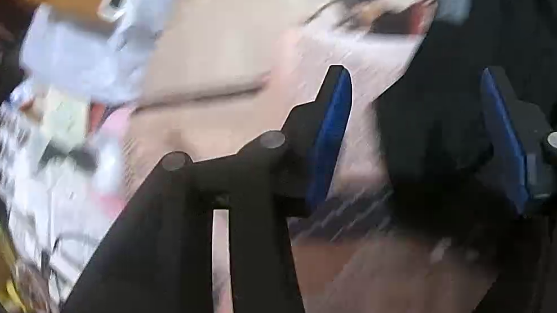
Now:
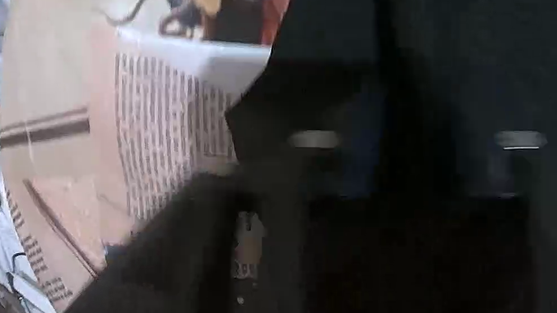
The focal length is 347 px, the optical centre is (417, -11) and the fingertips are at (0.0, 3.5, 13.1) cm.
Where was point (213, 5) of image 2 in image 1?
[374, 15]
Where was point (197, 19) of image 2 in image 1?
[362, 23]
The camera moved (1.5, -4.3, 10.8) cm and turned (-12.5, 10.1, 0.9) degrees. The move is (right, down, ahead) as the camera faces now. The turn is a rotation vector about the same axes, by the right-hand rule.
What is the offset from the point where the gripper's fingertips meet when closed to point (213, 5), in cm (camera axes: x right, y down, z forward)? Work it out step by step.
In image 1: (374, 15)
Lens distortion: too large to triangulate
Depth by eye ≈ 14.0 cm
Right of the camera ≈ -9.4 cm
Down from the camera ≈ 0.7 cm
From the fingertips = (right, down, depth) - fingertips = (-9.4, 0.7, 14.0) - (0.0, 3.5, 13.1) = (-9.4, -2.8, 0.9) cm
Is that point where the fingertips would close? no
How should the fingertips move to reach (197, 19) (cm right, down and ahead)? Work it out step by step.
In image 1: (362, 23)
Lens distortion: too large to triangulate
Depth by eye ≈ 13.7 cm
Right of the camera ≈ -10.2 cm
Down from the camera ≈ 1.4 cm
From the fingertips = (right, down, depth) - fingertips = (-10.2, 1.4, 13.7) - (0.0, 3.5, 13.1) = (-10.2, -2.1, 0.6) cm
Is that point where the fingertips would close? no
